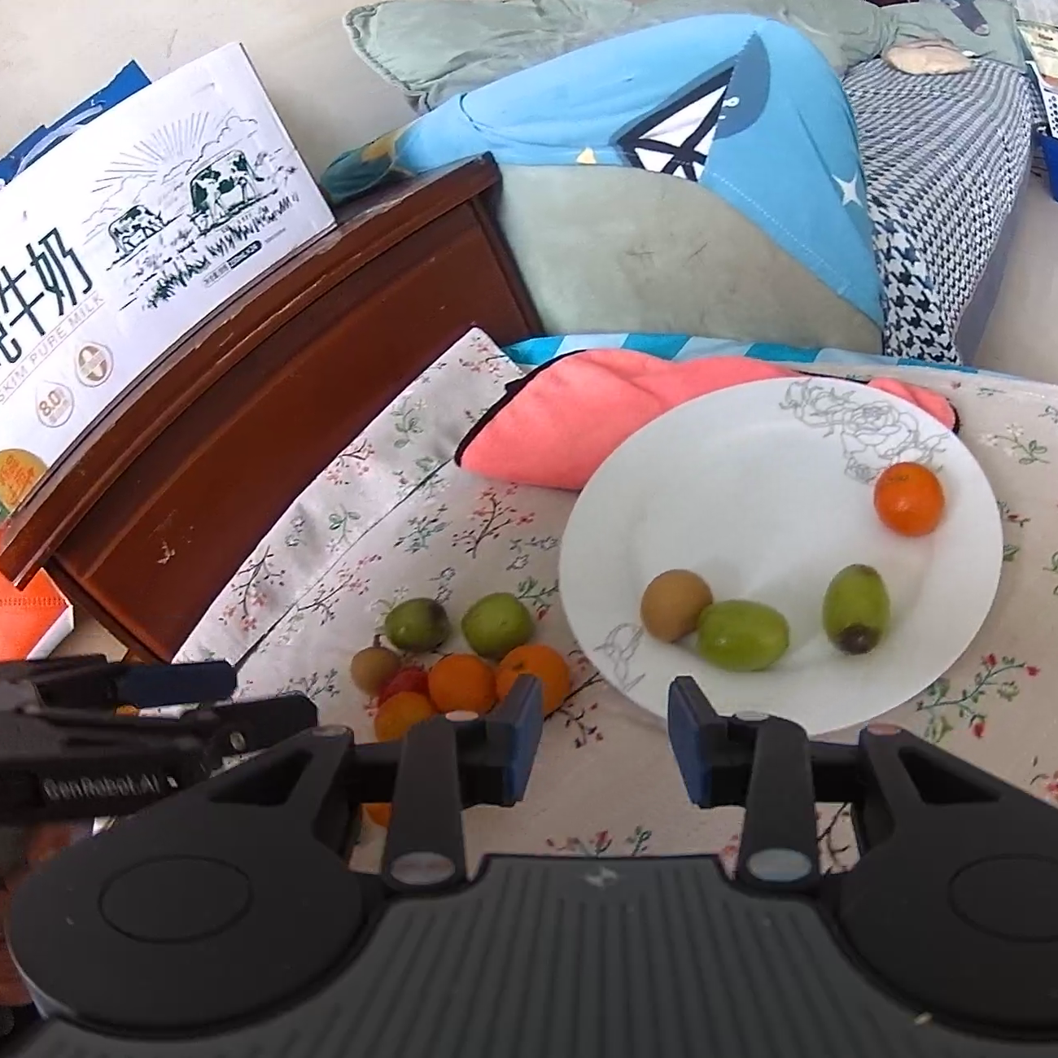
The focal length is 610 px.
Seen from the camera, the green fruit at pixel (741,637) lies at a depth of 0.223 metres.
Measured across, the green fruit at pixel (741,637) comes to 0.035 metres.
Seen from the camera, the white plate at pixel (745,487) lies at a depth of 0.300 metres.
